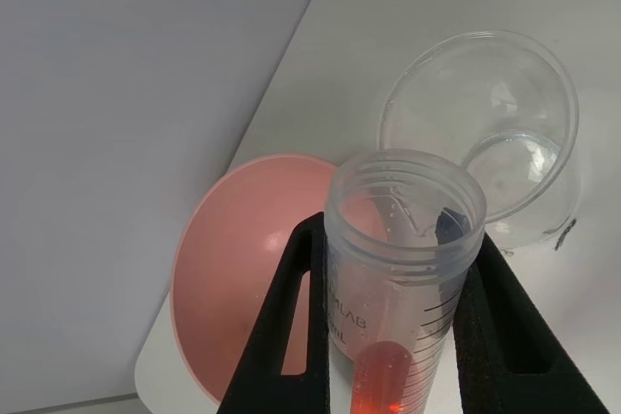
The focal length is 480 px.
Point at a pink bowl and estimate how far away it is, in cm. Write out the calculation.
Location: (269, 193)
Edges: (182, 353), (288, 154)
Size in pixels = sqrt((288 - 182)**2 + (353 - 154)**2) = 225 px
Actual size ~ 13.6 cm
Distance from the camera = focal length * actual size / size in pixels = 480 * 13.6 / 225 = 29.0 cm
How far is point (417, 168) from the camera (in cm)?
11.7
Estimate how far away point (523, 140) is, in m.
0.284
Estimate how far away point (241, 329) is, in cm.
32.3
